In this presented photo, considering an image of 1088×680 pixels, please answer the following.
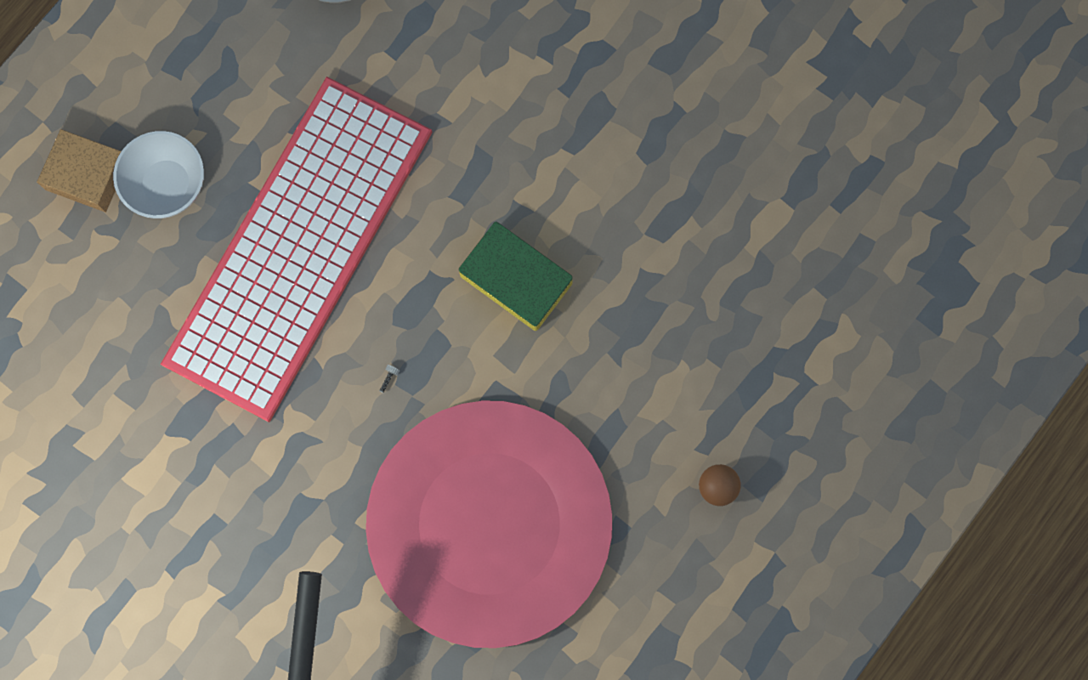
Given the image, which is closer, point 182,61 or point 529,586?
point 529,586

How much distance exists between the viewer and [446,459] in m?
1.649

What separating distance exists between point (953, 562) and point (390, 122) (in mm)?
1241

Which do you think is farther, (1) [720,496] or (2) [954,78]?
(2) [954,78]

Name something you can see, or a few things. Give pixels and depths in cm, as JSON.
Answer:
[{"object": "plate", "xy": [489, 524], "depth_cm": 163.8}, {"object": "bowl", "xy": [158, 174], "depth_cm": 171.0}]

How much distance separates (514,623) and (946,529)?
17.95 inches

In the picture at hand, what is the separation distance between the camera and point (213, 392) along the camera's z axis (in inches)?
65.25

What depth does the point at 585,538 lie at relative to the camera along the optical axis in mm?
1627

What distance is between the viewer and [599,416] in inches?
65.43

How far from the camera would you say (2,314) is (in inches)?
66.42

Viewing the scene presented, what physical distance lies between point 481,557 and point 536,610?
0.079 metres

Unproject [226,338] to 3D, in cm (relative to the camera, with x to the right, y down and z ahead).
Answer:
(-33.3, -0.1, 166.3)

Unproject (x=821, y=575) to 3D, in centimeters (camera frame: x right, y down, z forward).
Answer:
(28.5, 24.2, 163.0)

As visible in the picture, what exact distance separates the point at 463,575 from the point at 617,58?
1.913 ft

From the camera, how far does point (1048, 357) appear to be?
1670mm

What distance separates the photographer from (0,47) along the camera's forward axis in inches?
103.34

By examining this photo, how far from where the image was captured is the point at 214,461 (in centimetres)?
165.6
